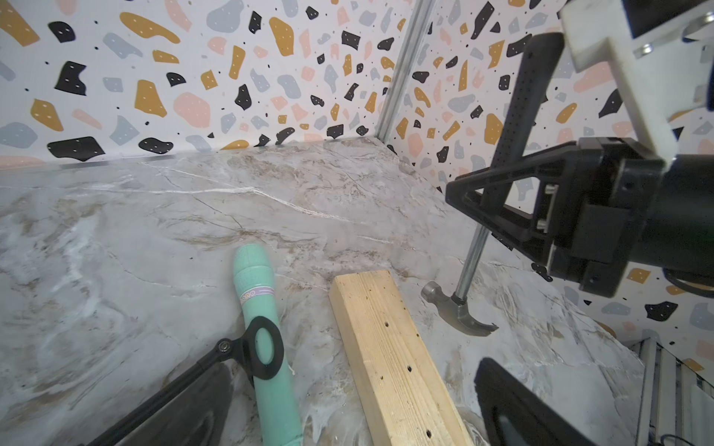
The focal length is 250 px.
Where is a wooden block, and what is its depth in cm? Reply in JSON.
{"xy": [407, 404], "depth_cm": 23.5}
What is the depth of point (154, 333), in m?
0.253
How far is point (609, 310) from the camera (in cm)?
47.5
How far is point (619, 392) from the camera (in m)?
0.356
